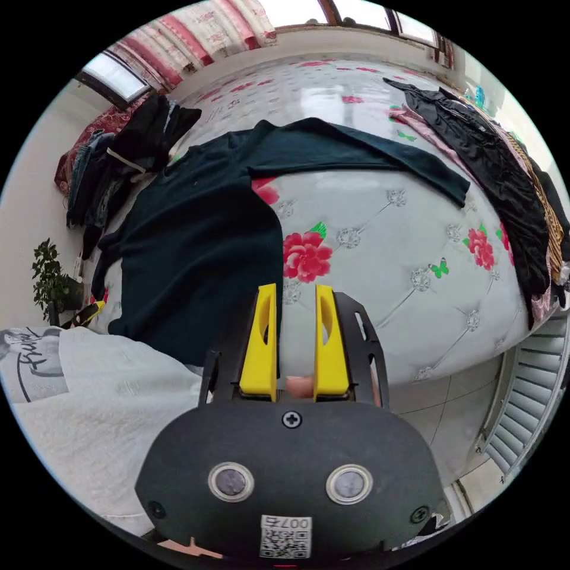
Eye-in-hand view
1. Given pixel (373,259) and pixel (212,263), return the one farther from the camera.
pixel (212,263)
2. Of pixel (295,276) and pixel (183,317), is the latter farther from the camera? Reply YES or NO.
YES
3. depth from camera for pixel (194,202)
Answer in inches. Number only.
10.4
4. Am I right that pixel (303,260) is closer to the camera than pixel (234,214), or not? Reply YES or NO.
YES
